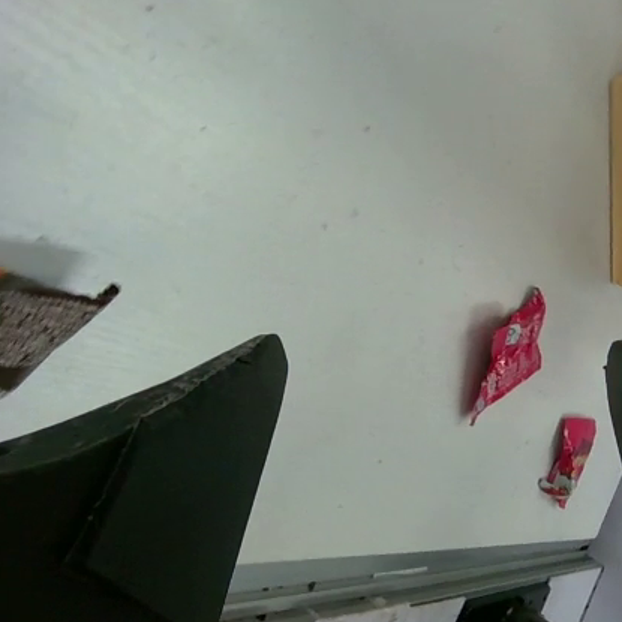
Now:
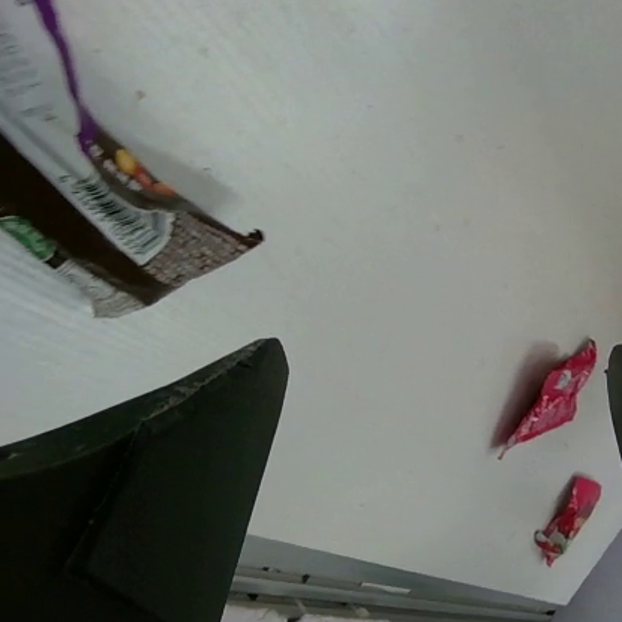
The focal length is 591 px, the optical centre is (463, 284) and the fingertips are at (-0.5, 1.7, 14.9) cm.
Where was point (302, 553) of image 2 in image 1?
[295, 567]
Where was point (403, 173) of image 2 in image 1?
[264, 182]
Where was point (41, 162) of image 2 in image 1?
out of view
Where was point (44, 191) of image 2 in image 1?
out of view
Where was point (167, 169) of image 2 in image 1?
out of view
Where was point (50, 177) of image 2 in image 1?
out of view
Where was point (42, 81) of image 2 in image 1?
out of view
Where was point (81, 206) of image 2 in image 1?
out of view
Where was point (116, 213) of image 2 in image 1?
out of view
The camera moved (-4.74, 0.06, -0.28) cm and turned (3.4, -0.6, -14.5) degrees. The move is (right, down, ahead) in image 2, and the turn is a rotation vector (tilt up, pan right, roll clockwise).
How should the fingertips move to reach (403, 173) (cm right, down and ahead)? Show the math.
In image 1: (264, 182)
Lens distortion: small
With the camera's turn undone = (264, 182) rotated by (-3.4, 0.6, 14.5) degrees = (300, 173)
Parallax in x = 300 - 403 = -103 px
Pixels from centre = 300 - 463 = -163 px
Depth = (focal length * move right - pixels from centre * move ahead) / parallax = (591 * (-4.74) - (-163) * (-0.28)) / (-103) = (-2801.34 - 45.64) / (-103) = -2846.98 / (-103) = 27.6 cm
Right of the camera = (x - centre x) * depth / focal length = (403 - 463) * 27.6 / 591 = -2.8 cm
Down from the camera = (y - centre y) * depth / focal length = (173 - 284) * 27.6 / 591 = -5.2 cm
From the fingertips = (right, down, depth) - fingertips = (-2.8, -5.2, 27.6) - (-0.5, 1.7, 14.9) = (-2.3, -6.9, 12.7) cm
Would the fingertips close on that exact spot? no
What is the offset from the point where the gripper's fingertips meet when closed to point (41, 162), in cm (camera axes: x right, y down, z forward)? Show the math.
In image 1: out of view, so can't triangulate
Depth: about 14.7 cm
Right of the camera: about -10.7 cm
Down from the camera: about -3.1 cm
From the fingertips = (right, down, depth) - fingertips = (-10.7, -3.1, 14.7) - (-0.5, 1.7, 14.9) = (-10.2, -4.8, -0.2) cm
Would the fingertips close on that exact spot? no
